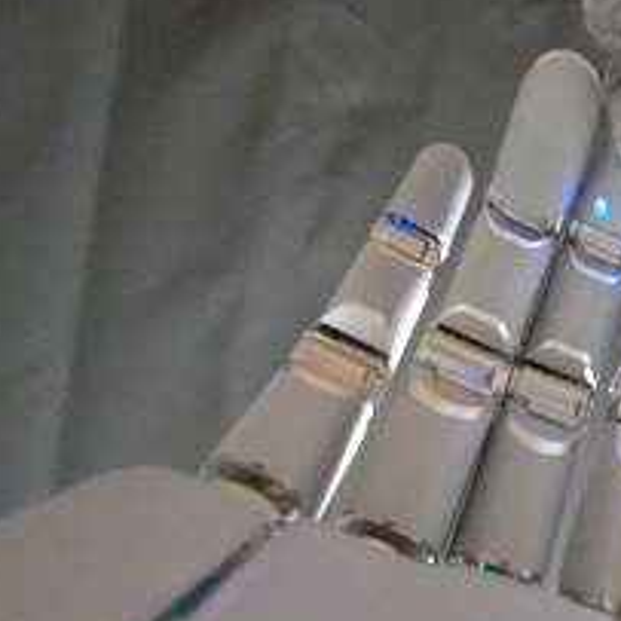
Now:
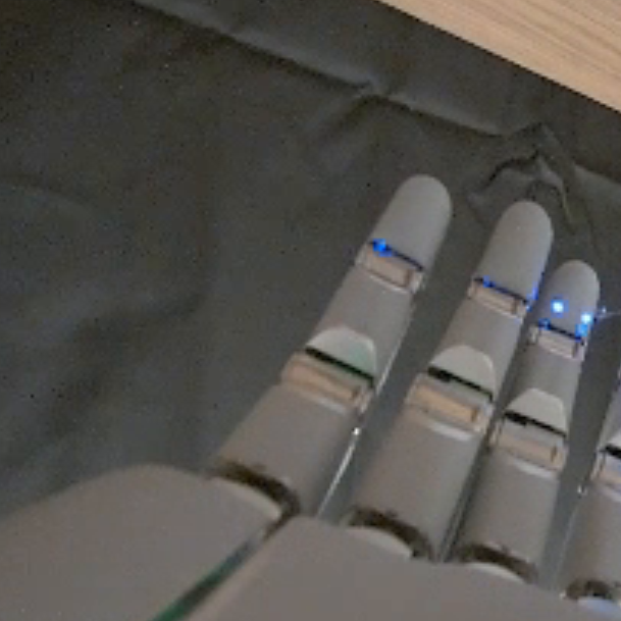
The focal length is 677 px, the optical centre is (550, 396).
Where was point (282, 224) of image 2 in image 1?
[479, 61]
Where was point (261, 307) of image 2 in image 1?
[456, 118]
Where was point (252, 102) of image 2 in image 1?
out of view
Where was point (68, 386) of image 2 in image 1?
[335, 143]
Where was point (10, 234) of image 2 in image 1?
[320, 32]
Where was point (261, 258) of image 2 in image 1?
[462, 83]
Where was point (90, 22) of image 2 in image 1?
out of view
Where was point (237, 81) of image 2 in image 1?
out of view
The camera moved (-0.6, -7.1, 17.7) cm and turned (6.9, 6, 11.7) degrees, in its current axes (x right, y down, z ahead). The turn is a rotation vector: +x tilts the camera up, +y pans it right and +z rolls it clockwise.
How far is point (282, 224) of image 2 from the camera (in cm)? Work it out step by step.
Match in image 1: (479, 61)
Lens distortion: small, but non-square pixels can throw off triangulation
Estimated depth ~ 38.4 cm
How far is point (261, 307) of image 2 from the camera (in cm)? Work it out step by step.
Match in image 1: (456, 118)
Lens distortion: small, but non-square pixels can throw off triangulation
Estimated depth ~ 38.2 cm
